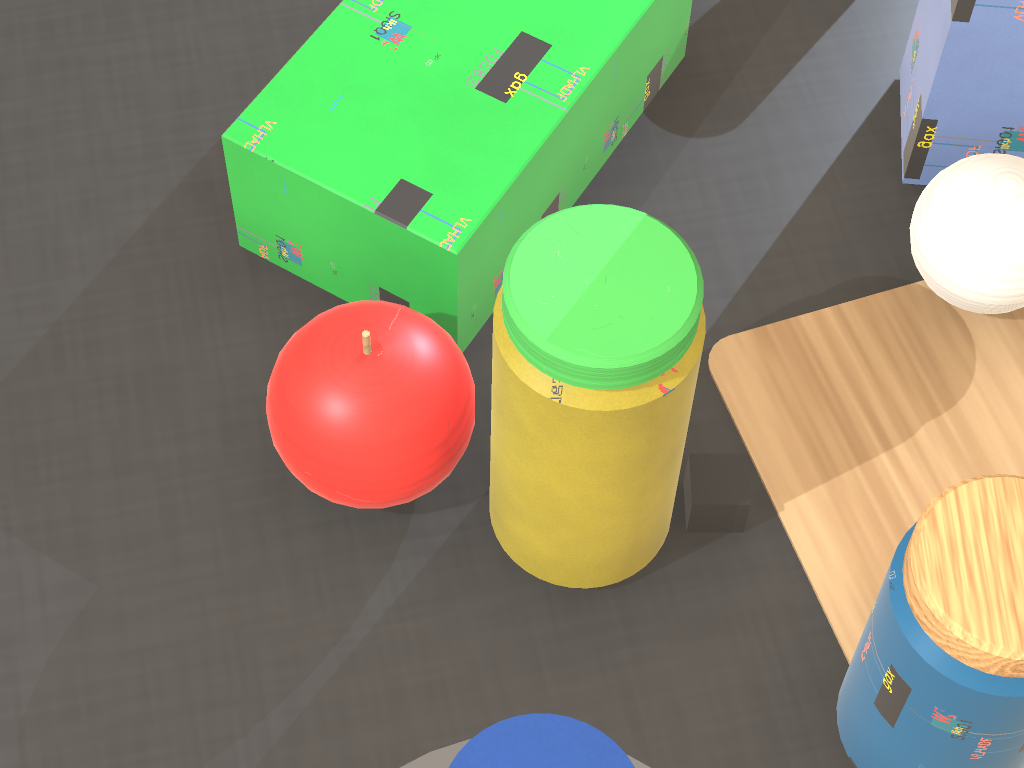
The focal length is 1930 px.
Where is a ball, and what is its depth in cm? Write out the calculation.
Position in the image: (973, 233)
Endpoints: (967, 158), (967, 309)
Span in the image = 309 - 158 = 151 px
Physical span ~ 5.3 cm
Distance from the camera = focal length * physical span / span in the image = 1930 * 5.3 / 151 = 67.7 cm
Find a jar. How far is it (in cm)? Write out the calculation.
Position in the image: (592, 392)
Endpoints: (492, 393), (692, 399)
Span in the image = sqrt((692 - 492)**2 + (399 - 393)**2) = 200 px
Physical span ~ 5.9 cm
Distance from the camera = focal length * physical span / span in the image = 1930 * 5.9 / 200 = 56.9 cm
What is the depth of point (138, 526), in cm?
64.8
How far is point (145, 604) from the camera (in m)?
0.63
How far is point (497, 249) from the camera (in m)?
0.67
